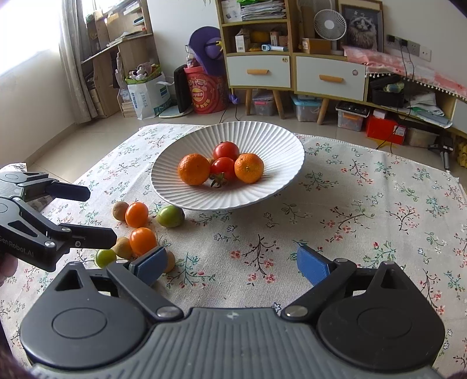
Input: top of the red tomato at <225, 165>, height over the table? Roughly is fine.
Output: About 40 millimetres.
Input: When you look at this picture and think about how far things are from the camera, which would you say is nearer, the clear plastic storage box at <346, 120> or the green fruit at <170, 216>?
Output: The green fruit.
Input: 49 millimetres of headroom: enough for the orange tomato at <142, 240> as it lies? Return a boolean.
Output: True
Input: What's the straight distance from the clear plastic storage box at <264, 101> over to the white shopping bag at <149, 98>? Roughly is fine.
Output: About 844 millimetres.
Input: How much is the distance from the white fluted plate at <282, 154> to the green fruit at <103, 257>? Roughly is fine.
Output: About 260 millimetres.
